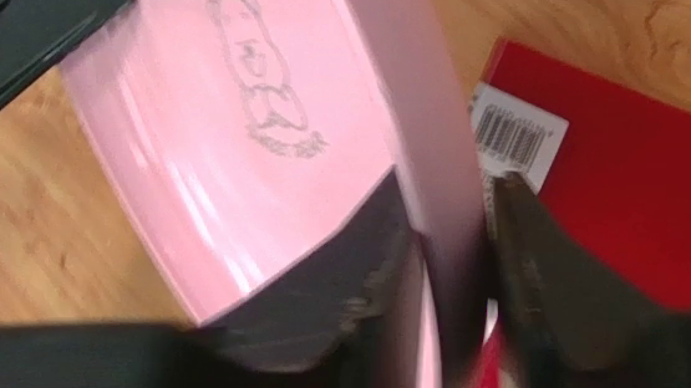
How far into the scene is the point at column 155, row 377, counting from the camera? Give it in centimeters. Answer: 3.6 centimeters
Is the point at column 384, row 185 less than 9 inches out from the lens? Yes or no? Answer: Yes
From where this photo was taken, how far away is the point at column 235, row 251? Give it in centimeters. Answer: 23.8 centimeters
